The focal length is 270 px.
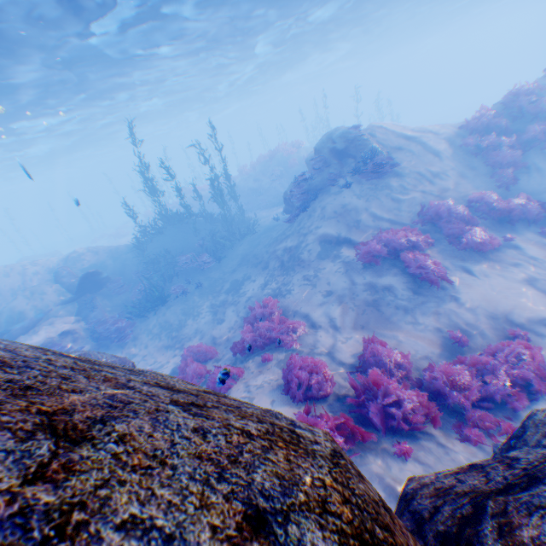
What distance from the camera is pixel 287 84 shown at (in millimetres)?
47688

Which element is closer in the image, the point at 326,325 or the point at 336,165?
the point at 326,325

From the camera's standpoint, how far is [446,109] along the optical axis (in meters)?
53.9

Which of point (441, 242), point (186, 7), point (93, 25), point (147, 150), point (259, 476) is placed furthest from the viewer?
point (147, 150)

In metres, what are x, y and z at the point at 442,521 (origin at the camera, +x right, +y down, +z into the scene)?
(1.26, 1.86, 2.04)

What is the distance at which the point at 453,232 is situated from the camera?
9680 millimetres

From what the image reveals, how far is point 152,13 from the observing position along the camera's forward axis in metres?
14.0

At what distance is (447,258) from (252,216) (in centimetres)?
1720

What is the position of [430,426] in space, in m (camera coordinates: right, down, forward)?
(2.86, 2.80, 4.96)

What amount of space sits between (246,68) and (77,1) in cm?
2212

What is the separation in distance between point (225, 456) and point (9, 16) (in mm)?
18159

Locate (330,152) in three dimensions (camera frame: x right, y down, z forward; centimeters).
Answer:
(296, -621, 1404)

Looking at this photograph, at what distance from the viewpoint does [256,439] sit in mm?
1276

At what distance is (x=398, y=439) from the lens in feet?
15.4

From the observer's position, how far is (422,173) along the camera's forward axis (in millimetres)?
12062

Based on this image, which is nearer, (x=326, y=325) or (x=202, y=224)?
(x=326, y=325)

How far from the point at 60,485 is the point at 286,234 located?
44.9ft

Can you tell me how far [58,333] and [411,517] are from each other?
1589 centimetres

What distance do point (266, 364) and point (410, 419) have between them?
3.81 m

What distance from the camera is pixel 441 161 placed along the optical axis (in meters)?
12.2

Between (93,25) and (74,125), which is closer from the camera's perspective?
(93,25)

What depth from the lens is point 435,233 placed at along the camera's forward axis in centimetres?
1017

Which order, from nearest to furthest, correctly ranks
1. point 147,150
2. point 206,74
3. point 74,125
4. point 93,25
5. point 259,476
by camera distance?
point 259,476 → point 93,25 → point 206,74 → point 74,125 → point 147,150
